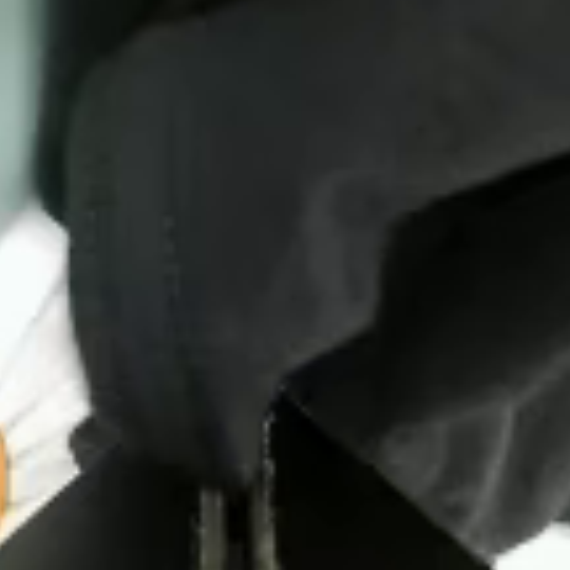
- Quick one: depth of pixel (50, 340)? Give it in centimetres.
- ~19.1cm
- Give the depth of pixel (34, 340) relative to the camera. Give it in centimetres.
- ~18.9cm
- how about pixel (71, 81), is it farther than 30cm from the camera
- no
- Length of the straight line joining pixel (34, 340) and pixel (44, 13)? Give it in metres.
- ~0.052m
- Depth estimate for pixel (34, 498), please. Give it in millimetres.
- ~204mm
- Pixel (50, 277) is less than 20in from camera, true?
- yes
